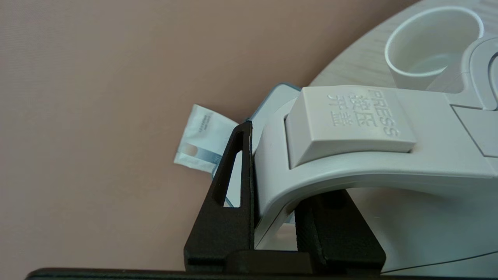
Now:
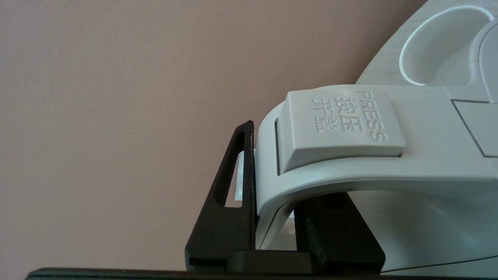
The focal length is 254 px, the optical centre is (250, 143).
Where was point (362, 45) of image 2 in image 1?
[336, 35]
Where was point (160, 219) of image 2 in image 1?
[76, 168]
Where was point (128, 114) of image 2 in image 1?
[60, 20]
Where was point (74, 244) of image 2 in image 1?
out of view
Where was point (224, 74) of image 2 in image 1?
[197, 14]
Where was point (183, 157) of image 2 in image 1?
[124, 98]
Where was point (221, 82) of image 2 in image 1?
[191, 22]
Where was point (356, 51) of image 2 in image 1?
[329, 40]
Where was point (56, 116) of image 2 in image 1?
out of view
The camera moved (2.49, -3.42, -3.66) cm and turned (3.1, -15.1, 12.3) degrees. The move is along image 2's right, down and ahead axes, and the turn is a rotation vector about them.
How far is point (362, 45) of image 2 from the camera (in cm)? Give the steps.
In image 1: (336, 35)
Lens distortion: small
With the camera's turn undone = (336, 35) rotated by (-3.1, 15.1, -12.3) degrees = (388, 14)
Shift in y = 14 - 45 = -31 px
Pixels from centre = 14 - 143 = -129 px
Depth = (focal length * move down - pixels from centre * move ahead) / shift = (254 * (-3.42) - (-129) * (-3.66)) / (-31) = (-868.68 - 472.14) / (-31) = -1340.82 / (-31) = 43.3 cm
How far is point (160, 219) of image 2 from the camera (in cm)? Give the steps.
In image 1: (76, 168)
Lens distortion: small
With the camera's turn undone = (76, 168) rotated by (-3.1, 15.1, -12.3) degrees = (169, 204)
Shift in y = 204 - 219 = -15 px
Pixels from centre = 204 - 143 = 61 px
Depth = (focal length * move down - pixels from centre * move ahead) / shift = (254 * (-3.42) - 61 * (-3.66)) / (-15) = (-868.68 - (-223.26)) / (-15) = -645.42 / (-15) = 43.0 cm
